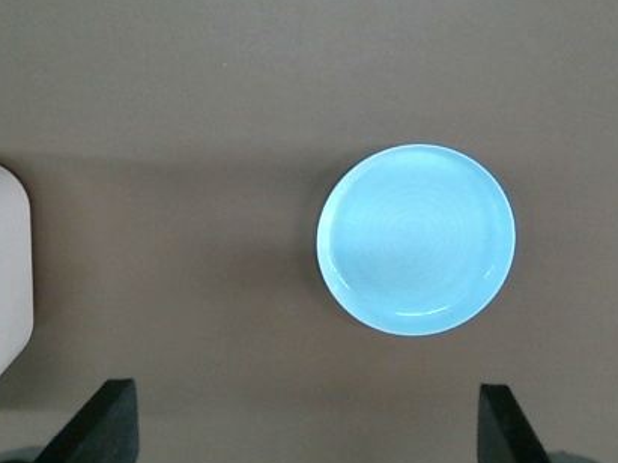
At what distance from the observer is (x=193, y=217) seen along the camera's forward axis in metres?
0.56

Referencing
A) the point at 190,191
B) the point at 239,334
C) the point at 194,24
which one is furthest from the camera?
the point at 239,334

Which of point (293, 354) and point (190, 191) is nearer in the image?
point (190, 191)

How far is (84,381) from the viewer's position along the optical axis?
1.976ft

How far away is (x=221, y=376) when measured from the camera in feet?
1.96

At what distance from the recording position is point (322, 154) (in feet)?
1.76

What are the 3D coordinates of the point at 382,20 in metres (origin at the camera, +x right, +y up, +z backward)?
(0.066, 0.189, -0.504)

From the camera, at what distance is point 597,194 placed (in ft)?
1.77

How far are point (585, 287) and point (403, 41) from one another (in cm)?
30.1

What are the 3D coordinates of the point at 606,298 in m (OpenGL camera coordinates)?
(0.297, -0.067, -0.566)

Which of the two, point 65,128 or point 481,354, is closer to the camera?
point 65,128

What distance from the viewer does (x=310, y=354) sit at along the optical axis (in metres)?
0.59

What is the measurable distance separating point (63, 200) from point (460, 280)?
38.1cm

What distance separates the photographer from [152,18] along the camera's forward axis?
50.9 cm

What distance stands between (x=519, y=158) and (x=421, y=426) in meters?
0.29

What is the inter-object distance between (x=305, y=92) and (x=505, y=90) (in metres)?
0.18

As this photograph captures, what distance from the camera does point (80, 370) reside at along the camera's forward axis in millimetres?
599

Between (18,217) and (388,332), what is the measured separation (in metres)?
0.35

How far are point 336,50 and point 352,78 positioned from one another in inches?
1.16

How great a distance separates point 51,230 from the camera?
563mm

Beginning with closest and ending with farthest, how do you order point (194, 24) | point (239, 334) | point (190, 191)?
point (194, 24) < point (190, 191) < point (239, 334)

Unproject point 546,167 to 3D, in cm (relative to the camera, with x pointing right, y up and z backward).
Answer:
(22.5, 6.0, -53.4)
